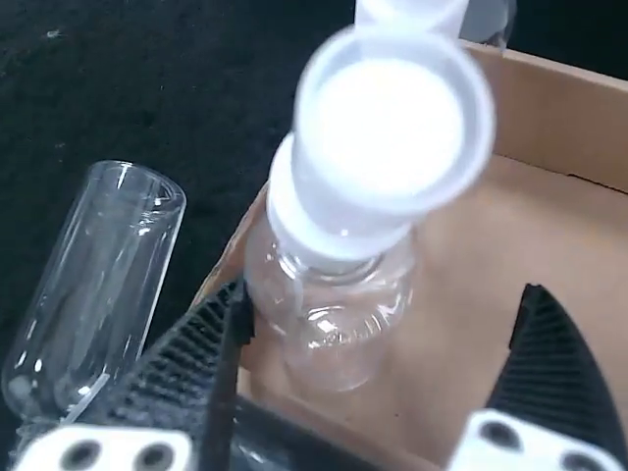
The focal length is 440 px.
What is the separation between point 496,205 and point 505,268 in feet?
0.10

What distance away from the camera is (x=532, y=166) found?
0.22m

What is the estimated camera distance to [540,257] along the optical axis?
196 mm

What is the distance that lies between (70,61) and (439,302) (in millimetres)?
268

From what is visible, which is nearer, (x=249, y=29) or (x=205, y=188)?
(x=205, y=188)

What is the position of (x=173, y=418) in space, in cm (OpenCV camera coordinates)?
(-2.5, 3.4, 8.2)

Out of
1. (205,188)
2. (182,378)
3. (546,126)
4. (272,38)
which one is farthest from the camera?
(272,38)

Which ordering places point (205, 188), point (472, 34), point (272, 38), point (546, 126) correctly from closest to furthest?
point (472, 34) → point (546, 126) → point (205, 188) → point (272, 38)

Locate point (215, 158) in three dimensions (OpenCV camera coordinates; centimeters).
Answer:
(-5.0, -3.9, 24.0)

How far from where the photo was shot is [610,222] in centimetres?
20.1

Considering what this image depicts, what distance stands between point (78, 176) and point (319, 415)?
0.19 metres

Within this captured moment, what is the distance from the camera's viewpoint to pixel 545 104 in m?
0.19

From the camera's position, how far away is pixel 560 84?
176 mm

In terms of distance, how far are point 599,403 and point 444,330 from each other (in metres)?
0.10

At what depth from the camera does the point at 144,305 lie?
0.18 meters

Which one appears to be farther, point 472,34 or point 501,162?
point 501,162

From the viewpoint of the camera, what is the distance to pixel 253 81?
26.5 cm

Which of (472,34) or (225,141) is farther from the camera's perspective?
(225,141)

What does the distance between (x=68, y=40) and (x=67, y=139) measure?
0.288 feet

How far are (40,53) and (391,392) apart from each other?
29.9 cm

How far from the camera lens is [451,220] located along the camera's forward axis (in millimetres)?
208

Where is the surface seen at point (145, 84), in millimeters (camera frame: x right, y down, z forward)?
(-98, -89, 271)

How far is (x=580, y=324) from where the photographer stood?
0.18 meters
